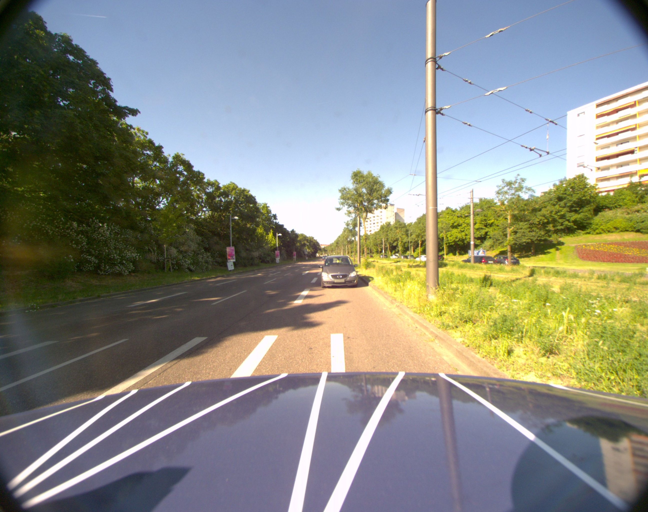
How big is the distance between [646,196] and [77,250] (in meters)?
69.1

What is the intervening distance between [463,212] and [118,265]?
184ft

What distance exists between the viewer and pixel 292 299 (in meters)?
9.02

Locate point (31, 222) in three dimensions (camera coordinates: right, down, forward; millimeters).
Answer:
(-15320, -1890, 11864)

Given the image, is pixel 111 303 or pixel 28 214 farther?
pixel 28 214

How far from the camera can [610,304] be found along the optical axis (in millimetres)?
6428

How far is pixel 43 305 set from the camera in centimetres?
842

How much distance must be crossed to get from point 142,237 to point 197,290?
11.3 m

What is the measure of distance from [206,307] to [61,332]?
3.35 metres

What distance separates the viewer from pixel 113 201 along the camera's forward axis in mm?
11630

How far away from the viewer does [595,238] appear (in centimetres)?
3355

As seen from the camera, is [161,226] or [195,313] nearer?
[195,313]

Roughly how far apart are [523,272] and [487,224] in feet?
126

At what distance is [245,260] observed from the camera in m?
33.4

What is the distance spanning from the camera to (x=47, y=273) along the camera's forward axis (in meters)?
11.9

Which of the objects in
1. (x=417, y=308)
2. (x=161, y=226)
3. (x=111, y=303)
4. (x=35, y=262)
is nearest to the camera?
(x=417, y=308)

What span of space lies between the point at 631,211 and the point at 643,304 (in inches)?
1871

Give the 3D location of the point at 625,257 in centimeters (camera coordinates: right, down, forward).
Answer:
(3480, -12, 2634)

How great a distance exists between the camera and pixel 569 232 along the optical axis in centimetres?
3645

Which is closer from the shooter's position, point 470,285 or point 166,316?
point 166,316

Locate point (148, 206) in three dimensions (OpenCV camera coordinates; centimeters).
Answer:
(-1551, -460, 1998)

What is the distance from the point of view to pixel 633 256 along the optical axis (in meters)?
26.4

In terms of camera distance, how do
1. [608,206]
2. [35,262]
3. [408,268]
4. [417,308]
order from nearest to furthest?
[417,308] < [35,262] < [408,268] < [608,206]
